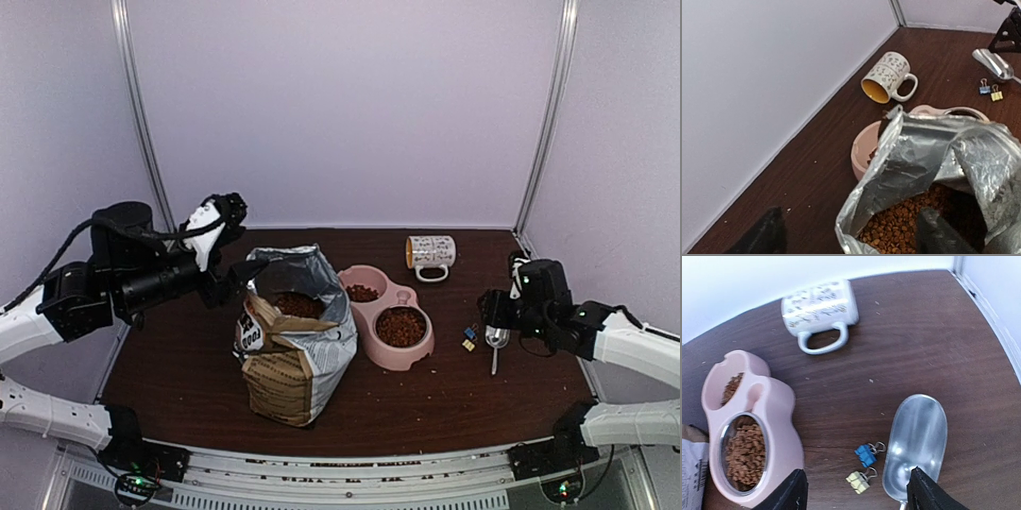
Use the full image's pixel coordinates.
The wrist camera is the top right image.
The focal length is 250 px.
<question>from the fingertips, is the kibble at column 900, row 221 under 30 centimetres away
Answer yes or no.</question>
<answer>Yes.</answer>
